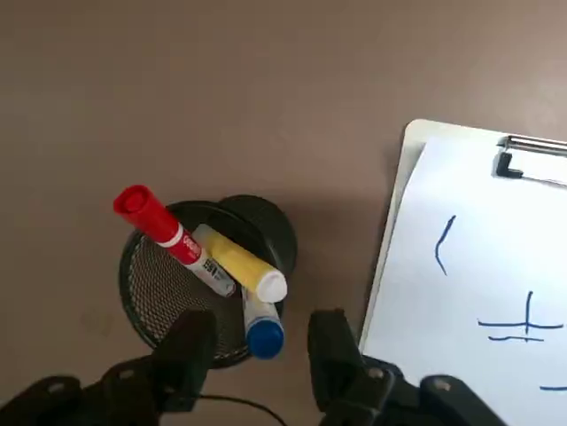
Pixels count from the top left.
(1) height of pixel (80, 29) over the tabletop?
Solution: about 0.0 cm
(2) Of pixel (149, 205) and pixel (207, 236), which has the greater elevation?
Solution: pixel (149, 205)
